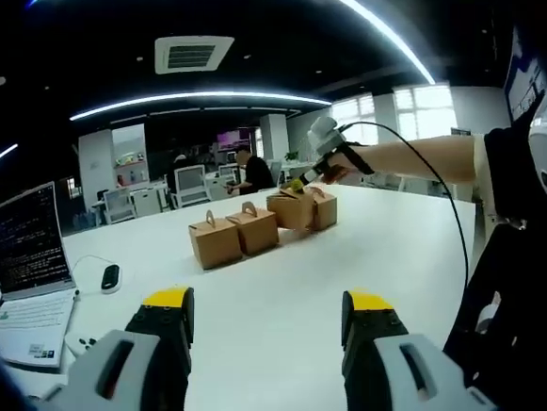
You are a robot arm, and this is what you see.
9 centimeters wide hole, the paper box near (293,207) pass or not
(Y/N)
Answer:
N
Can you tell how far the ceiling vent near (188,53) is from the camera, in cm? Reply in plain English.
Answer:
From the lens, the ceiling vent near (188,53) is about 181.4 centimeters away.
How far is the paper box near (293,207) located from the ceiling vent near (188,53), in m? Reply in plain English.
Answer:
The 3D distance between the paper box near (293,207) and the ceiling vent near (188,53) comes to 2.472 meters.
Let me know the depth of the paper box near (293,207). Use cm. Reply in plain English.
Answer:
The estimated depth of the paper box near (293,207) from the camera is 49.1 centimeters.
